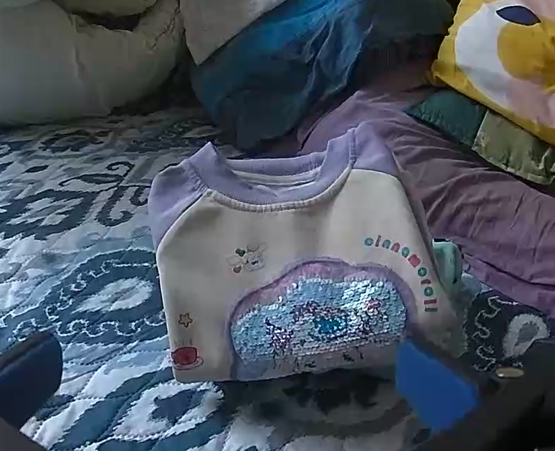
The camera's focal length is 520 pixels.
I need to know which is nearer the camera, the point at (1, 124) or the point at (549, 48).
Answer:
The point at (549, 48).
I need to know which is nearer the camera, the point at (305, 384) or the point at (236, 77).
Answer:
The point at (305, 384).
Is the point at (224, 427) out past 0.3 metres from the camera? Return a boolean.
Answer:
True
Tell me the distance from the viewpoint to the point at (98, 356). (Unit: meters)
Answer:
0.426 metres.
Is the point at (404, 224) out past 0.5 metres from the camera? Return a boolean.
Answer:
False
